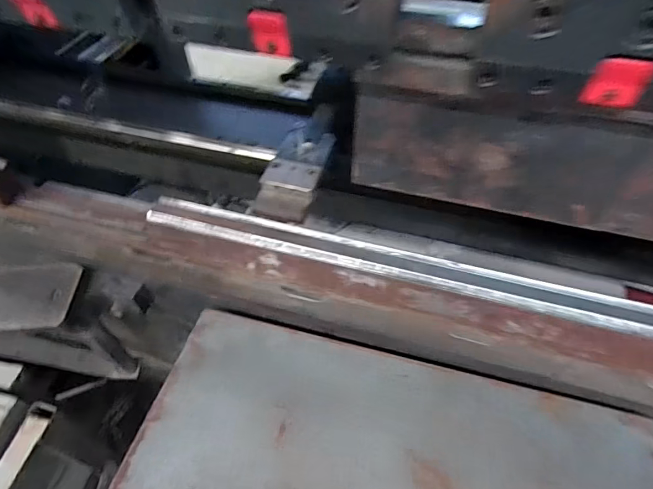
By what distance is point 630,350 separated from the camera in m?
0.396

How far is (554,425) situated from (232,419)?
0.360 m

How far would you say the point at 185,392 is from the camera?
1.646 feet

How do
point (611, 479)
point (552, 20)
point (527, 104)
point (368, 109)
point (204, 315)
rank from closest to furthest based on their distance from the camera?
point (552, 20) < point (527, 104) < point (368, 109) < point (611, 479) < point (204, 315)

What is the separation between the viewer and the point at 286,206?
18.85 inches

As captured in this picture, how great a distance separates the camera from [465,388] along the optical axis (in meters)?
0.501

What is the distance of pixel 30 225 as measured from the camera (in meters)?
0.593

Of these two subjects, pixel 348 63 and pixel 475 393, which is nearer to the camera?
pixel 348 63

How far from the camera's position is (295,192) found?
0.475 metres

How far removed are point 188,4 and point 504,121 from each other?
8.52 inches

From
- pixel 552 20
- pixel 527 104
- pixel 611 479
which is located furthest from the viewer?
pixel 611 479

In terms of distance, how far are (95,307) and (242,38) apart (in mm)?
514

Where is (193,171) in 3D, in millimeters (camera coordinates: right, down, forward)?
(-241, -132, 769)

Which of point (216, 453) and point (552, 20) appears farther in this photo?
point (216, 453)

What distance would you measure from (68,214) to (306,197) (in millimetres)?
328

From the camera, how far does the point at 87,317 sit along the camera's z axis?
2.029 feet

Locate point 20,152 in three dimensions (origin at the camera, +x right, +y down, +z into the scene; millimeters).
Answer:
(-762, -228, 1059)

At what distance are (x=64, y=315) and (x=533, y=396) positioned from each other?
1.990ft

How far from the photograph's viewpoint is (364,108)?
1.042 ft

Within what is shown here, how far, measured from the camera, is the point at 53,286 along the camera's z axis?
23.51 inches

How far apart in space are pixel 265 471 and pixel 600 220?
0.396 m

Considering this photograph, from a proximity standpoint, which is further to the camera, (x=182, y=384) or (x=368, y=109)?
(x=182, y=384)

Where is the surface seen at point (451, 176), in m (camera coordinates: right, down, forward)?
(0.100, -0.054, 0.339)
